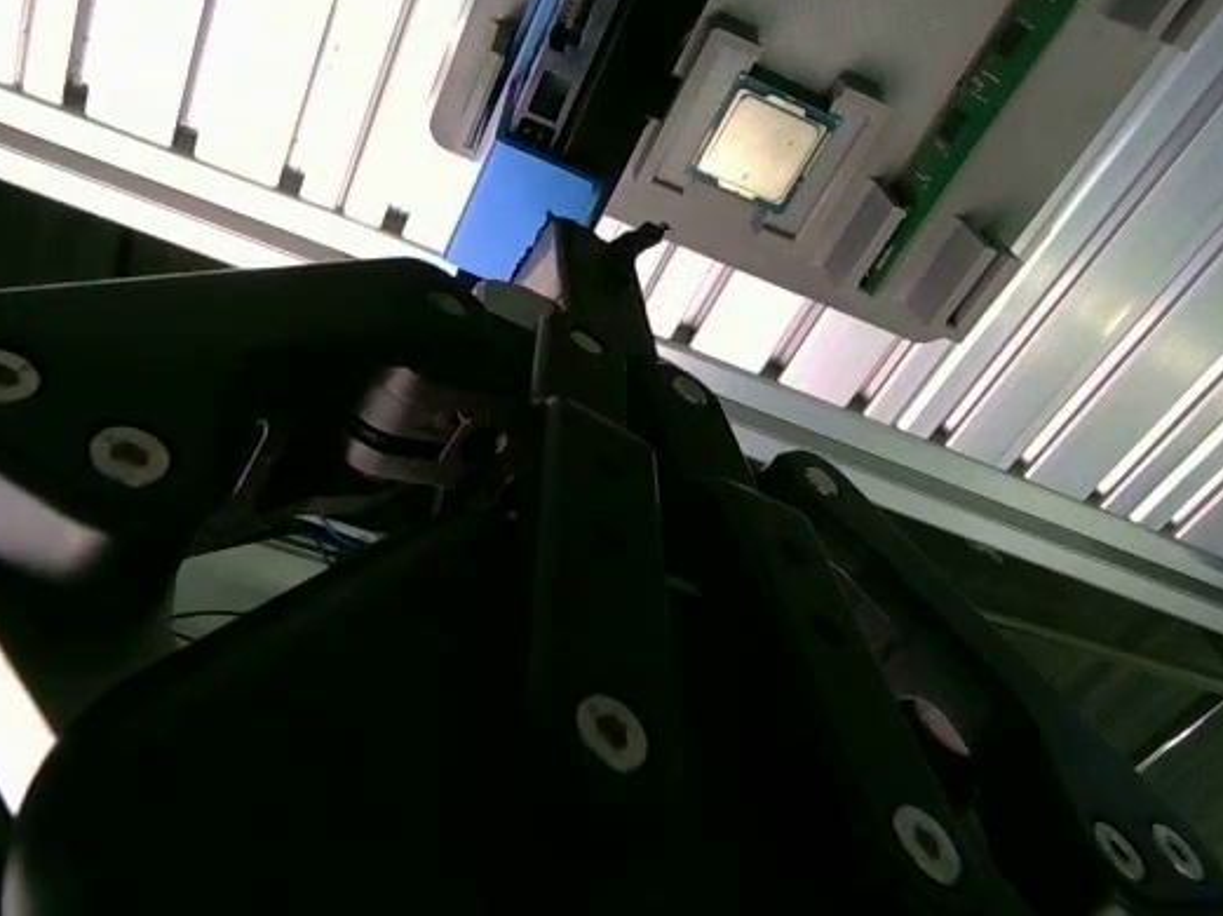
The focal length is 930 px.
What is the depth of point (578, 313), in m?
0.134
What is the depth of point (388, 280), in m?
0.114
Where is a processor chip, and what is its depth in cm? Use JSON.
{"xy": [766, 139], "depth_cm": 30.1}
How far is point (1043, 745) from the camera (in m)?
0.089
